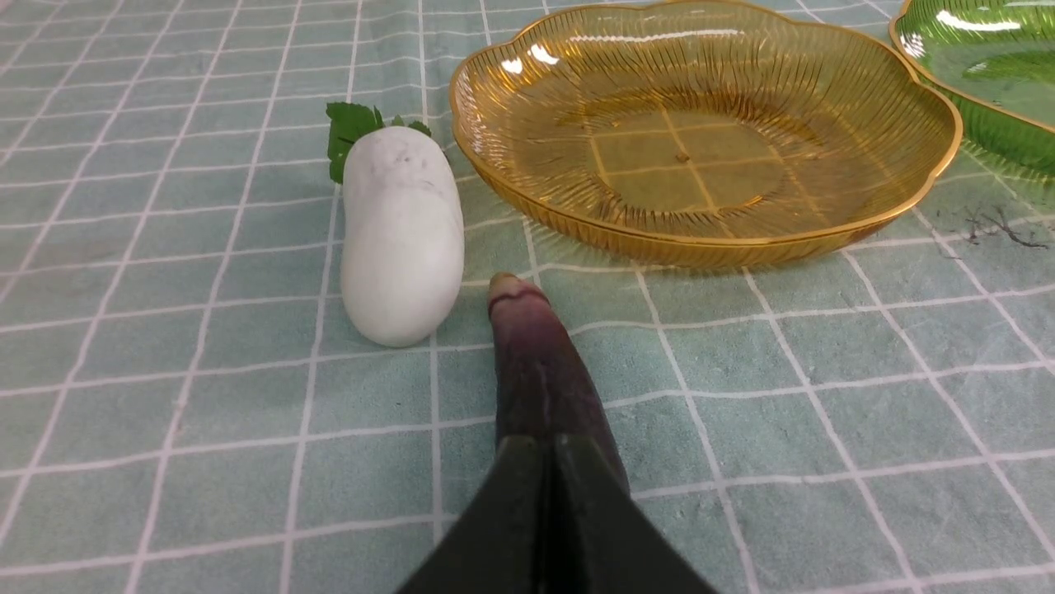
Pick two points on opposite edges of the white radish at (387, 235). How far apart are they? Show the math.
Physical span: about 4.5 cm
Endpoints: (344, 235), (463, 237)
Apparent span = sqrt((463 - 344)^2 + (237 - 235)^2) = 119 px
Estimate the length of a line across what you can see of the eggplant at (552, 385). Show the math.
Physical span: about 3.4 cm
Endpoints: (497, 406), (588, 373)
Apparent span = sqrt((588 - 497)^2 + (406 - 373)^2) = 97 px
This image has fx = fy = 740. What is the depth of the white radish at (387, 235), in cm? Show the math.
Distance from the camera = focal length * physical span / apparent span = 740 * 4.5 / 119 = 28.0 cm
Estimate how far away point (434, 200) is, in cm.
29.0
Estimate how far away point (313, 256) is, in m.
0.343
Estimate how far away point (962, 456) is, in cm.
25.6
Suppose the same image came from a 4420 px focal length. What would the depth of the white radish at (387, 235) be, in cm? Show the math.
Distance from the camera = focal length * physical span / apparent span = 4420 * 4.5 / 119 = 167.1 cm
